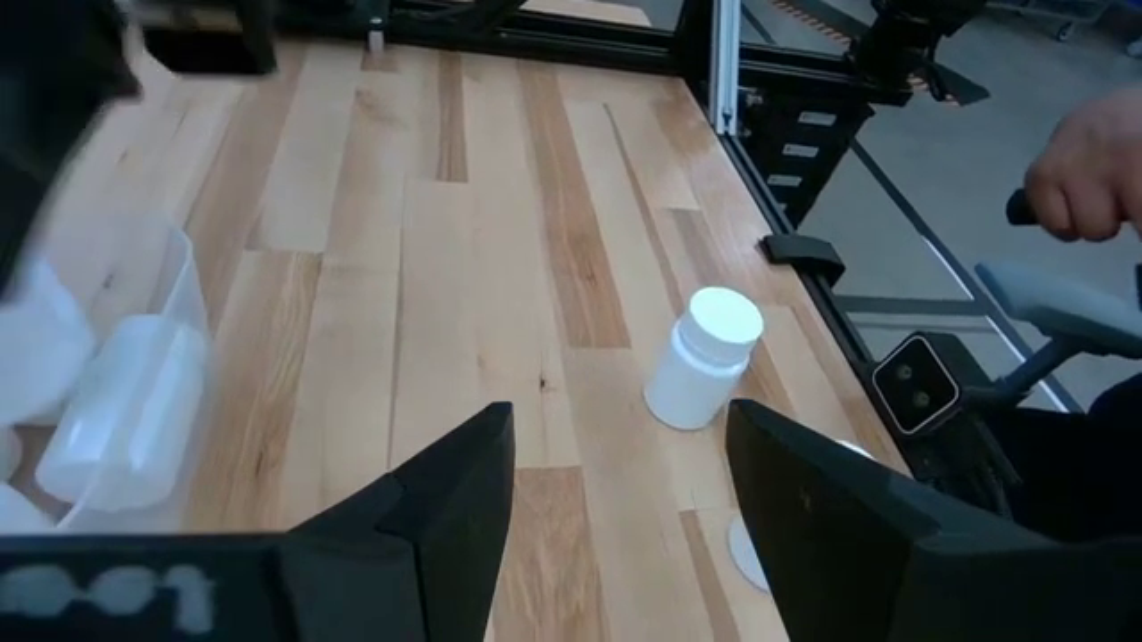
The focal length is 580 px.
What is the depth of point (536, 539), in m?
0.251
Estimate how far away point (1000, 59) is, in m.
3.865
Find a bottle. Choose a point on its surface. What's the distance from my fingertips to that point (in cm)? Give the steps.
Where the fingertips would meet: pixel (629, 427), depth ≈ 11.0 cm
Bottle: pixel (716, 332), depth ≈ 25.8 cm
Forward = object depth - fingertip depth = 25.8 - 11.0 = 14.8 cm
Right of the fingertips ≈ 5.3 cm
Down from the fingertips ≈ -1.6 cm
Straight-line distance = √(forward² + right² + down²) = √(14.8² + 5.3² + (-1.6)²) = 15.8 cm
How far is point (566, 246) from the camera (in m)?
0.389
